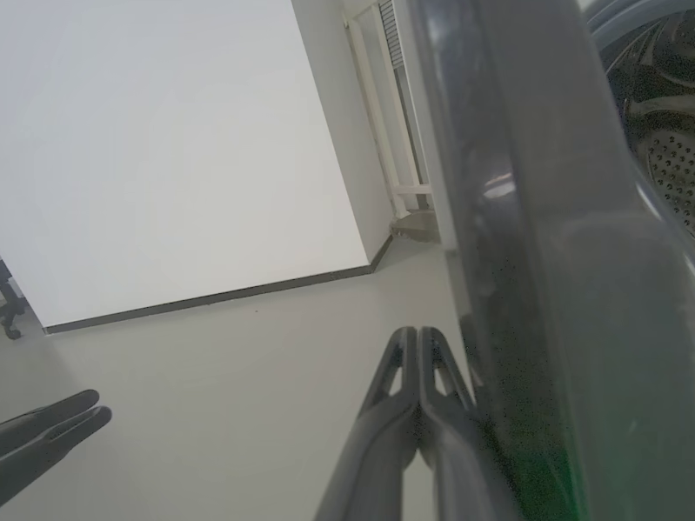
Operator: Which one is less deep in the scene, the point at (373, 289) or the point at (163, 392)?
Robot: point at (163, 392)
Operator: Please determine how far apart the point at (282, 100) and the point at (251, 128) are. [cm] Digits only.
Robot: 16
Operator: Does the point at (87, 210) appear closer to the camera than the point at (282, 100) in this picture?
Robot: no
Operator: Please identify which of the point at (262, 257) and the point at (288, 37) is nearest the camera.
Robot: point at (288, 37)
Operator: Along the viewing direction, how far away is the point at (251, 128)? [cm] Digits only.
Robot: 162
